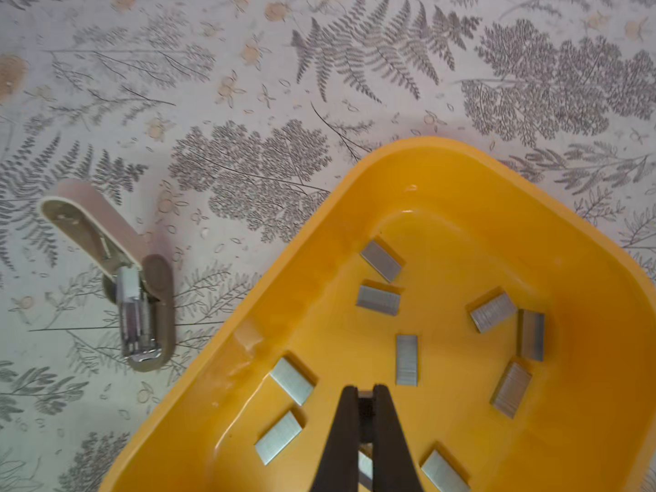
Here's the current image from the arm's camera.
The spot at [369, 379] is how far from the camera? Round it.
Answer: roughly 19 cm
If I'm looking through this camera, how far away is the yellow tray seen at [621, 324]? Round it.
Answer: roughly 13 cm
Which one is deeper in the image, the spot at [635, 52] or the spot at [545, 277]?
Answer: the spot at [635, 52]
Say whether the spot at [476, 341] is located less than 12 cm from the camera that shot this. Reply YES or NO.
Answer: NO
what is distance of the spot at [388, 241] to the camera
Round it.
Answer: roughly 20 cm
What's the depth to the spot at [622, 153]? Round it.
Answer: roughly 19 cm
